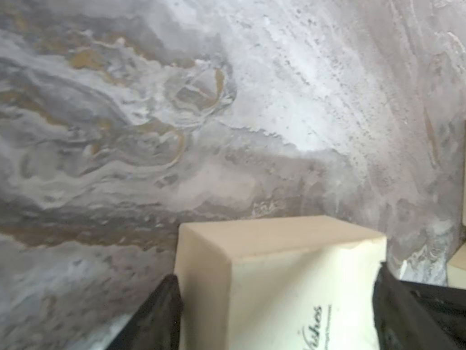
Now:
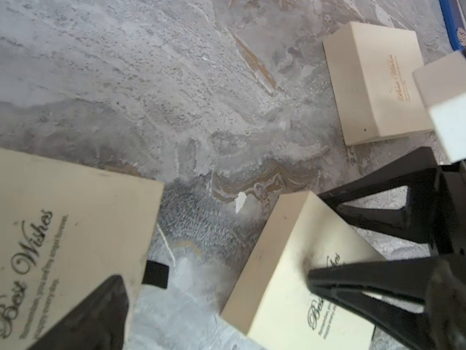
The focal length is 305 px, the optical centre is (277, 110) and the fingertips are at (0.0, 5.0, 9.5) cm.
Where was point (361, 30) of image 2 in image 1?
out of view
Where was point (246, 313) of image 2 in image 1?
out of view
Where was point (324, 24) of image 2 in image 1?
out of view
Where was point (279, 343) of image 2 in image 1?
out of view
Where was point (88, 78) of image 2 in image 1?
[341, 128]
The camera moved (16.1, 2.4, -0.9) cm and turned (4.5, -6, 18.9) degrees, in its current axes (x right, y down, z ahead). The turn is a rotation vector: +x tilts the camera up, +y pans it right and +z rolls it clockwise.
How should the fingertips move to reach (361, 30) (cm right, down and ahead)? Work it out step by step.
In image 1: out of view, so can't triangulate
Estimated depth ≈ 24.9 cm
Right of the camera ≈ 6.9 cm
Down from the camera ≈ -6.1 cm
From the fingertips = (right, down, depth) - fingertips = (6.9, -6.1, 24.9) - (0.0, 5.0, 9.5) = (6.9, -11.1, 15.4) cm
Between the fingers? no
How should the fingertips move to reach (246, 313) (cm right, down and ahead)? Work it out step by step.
In image 1: out of view, so can't triangulate
Estimated depth ≈ 15.7 cm
Right of the camera ≈ -1.6 cm
Down from the camera ≈ 9.7 cm
From the fingertips = (right, down, depth) - fingertips = (-1.6, 9.7, 15.7) - (0.0, 5.0, 9.5) = (-1.6, 4.7, 6.2) cm
Between the fingers? no
